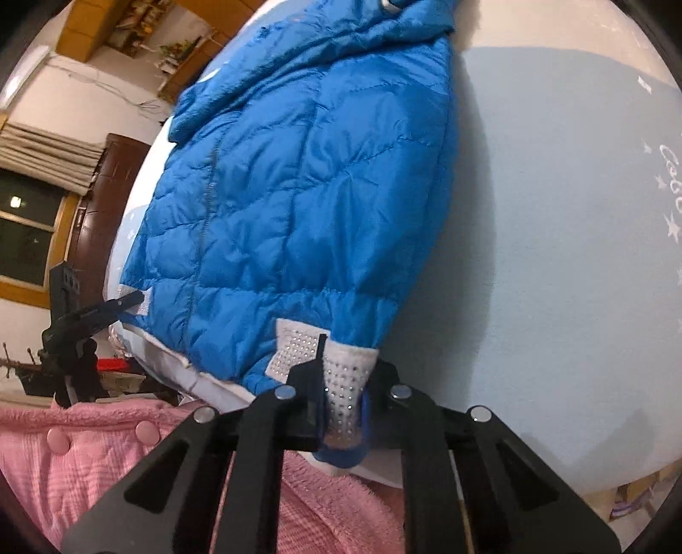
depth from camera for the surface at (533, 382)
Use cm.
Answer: Maybe 10.6 cm.
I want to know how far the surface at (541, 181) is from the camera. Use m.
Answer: Maybe 0.116 m.
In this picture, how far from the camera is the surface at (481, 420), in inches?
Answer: The camera is 2.5 in from the surface at (481, 420).
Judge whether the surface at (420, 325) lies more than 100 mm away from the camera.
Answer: Yes.
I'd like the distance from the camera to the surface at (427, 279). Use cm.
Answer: Roughly 15.0 cm.
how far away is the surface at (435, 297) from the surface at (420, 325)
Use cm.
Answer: It's about 1.9 cm.
